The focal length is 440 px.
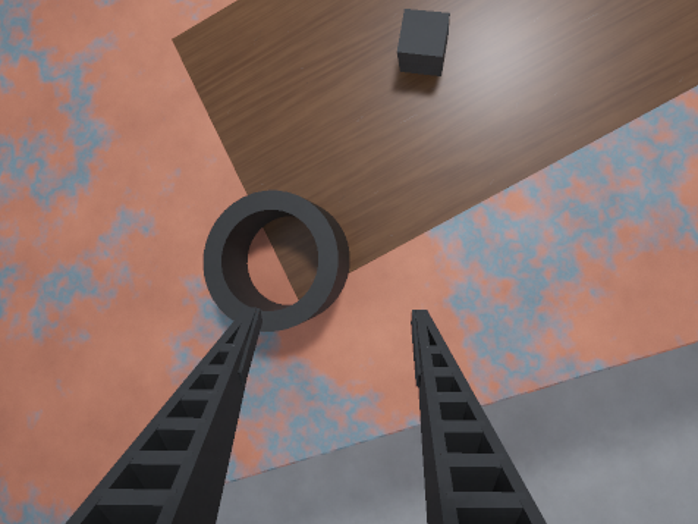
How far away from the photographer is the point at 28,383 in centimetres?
42.8

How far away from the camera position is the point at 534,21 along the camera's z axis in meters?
0.34

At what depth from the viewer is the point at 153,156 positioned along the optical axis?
0.41 m

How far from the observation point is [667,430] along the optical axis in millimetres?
953

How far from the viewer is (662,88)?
0.32 m

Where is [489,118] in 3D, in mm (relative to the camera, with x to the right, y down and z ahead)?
(118, -122, 350)

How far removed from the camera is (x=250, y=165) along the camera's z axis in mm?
389

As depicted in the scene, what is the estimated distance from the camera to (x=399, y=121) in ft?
1.19

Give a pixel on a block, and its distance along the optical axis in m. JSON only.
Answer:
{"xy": [423, 41], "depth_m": 0.324}

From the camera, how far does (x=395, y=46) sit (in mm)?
364

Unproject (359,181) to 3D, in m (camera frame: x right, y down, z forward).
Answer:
(0.010, -0.071, 0.371)
